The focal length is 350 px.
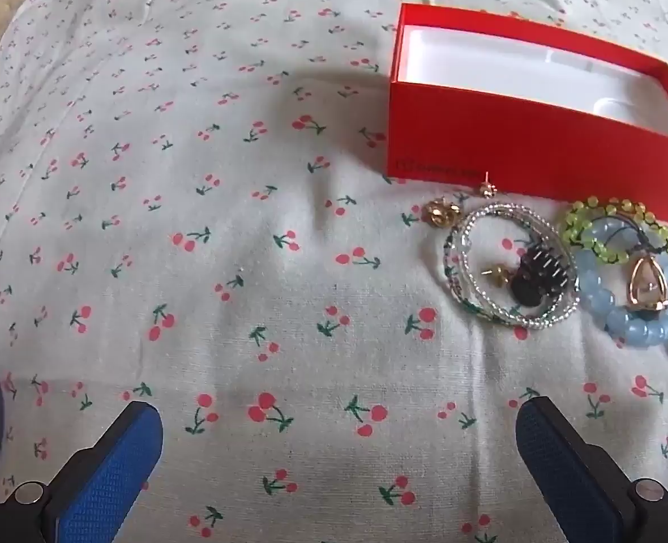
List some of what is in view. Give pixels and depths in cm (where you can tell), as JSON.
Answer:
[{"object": "yellow-green bead bracelet", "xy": [581, 216]}, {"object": "small gold earring", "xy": [440, 211], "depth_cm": 19.0}, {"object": "open red box", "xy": [538, 159], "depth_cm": 17.7}, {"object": "silver beaded bracelet", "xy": [465, 245]}, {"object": "blue bead bracelet", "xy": [641, 329]}]

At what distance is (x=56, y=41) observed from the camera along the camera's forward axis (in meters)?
0.397

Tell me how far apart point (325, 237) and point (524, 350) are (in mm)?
100

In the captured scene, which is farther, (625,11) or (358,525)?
(625,11)

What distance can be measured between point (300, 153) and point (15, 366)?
0.198m

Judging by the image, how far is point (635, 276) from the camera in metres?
0.160

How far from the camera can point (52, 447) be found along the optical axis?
14.7cm

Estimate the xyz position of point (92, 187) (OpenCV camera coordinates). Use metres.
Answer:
(-0.151, -0.053, 0.224)

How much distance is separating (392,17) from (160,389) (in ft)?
1.015

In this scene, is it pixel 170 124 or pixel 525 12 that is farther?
pixel 525 12

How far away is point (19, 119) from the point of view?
1.013 ft

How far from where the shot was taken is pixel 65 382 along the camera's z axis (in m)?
0.163

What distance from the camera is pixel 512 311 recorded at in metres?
0.165

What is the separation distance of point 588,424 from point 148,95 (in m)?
0.332

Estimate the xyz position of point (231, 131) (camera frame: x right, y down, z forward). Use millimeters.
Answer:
(-60, -82, 228)

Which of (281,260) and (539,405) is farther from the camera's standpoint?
(281,260)

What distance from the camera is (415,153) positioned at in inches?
7.56

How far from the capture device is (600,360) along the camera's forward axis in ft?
0.484
